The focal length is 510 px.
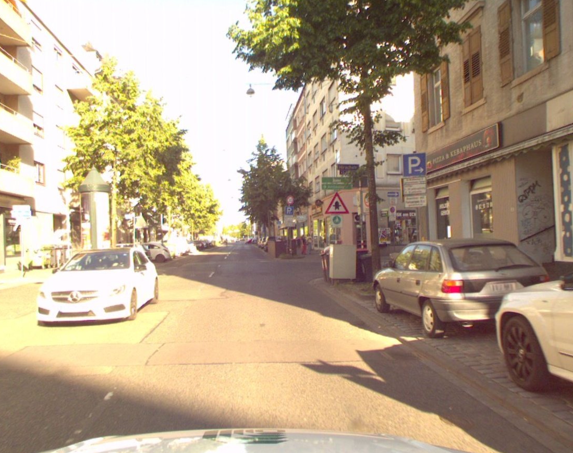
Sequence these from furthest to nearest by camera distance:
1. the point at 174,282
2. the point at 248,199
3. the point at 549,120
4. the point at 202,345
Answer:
the point at 248,199 → the point at 174,282 → the point at 549,120 → the point at 202,345

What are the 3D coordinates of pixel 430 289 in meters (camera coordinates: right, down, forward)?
(2.03, 0.91, 7.55)

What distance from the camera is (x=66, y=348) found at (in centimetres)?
694

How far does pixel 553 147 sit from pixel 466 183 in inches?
180

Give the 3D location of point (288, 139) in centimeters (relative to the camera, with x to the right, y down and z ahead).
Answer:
(-26, -1192, 7088)

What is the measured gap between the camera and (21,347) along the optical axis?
23.4 feet

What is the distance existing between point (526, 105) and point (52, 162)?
28.7 m

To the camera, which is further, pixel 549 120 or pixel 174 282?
pixel 174 282

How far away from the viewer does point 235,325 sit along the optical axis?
885 centimetres

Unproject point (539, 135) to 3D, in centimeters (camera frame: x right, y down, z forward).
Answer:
(556, -199, 1201)

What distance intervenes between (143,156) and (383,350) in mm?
22850

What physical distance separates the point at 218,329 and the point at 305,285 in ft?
26.1

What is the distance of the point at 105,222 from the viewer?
82.6 feet

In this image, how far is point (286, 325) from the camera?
895 centimetres

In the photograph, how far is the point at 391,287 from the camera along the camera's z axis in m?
9.22

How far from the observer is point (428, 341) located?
24.0 feet

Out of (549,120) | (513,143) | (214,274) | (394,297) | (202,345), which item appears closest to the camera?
(202,345)

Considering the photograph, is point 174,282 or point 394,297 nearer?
point 394,297

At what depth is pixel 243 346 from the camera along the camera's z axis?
23.5 feet

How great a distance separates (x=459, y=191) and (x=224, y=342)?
37.6ft

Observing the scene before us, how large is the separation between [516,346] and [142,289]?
24.4ft

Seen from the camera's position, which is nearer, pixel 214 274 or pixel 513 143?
pixel 513 143

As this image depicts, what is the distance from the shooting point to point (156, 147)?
2688 centimetres
